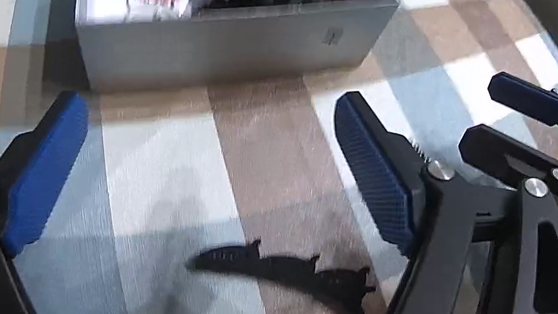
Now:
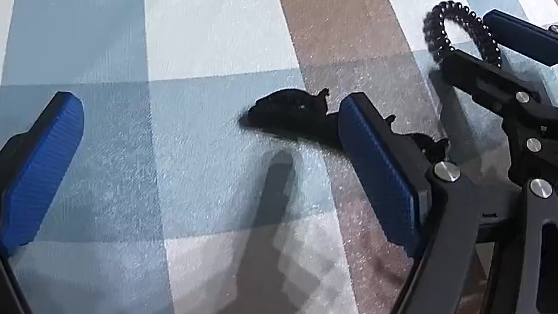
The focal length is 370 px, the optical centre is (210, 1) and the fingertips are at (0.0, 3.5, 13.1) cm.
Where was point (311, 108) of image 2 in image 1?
[246, 256]
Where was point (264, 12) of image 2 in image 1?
[209, 169]
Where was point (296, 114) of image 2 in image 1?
[234, 261]
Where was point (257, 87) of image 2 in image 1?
[202, 237]
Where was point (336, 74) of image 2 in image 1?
[271, 220]
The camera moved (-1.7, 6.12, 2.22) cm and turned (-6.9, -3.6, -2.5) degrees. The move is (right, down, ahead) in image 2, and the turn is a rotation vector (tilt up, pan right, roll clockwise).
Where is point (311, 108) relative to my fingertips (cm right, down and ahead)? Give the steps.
Same point in image 1: (246, 256)
Lens distortion: too large to triangulate
Depth by eye ~ 13.3 cm
Right of the camera ~ 3.9 cm
Down from the camera ~ 4.1 cm
Offset = (right, down, depth) - fingertips = (3.9, 4.1, 13.3) - (0.0, 3.5, 13.1) = (3.9, 0.6, 0.2) cm
Between the fingers? maybe
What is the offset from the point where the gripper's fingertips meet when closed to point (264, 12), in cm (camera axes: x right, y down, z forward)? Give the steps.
Same point in image 1: (209, 169)
Lens distortion: too large to triangulate
Depth by eye ~ 16.9 cm
Right of the camera = (x - centre x) * depth / focal length = (264 - 210) * 16.9 / 370 = 2.5 cm
Down from the camera = (y - centre y) * depth / focal length = (12 - 1) * 16.9 / 370 = 0.5 cm
Offset = (right, down, depth) - fingertips = (2.5, 0.5, 16.9) - (0.0, 3.5, 13.1) = (2.5, -3.0, 3.8) cm
Between the fingers? no
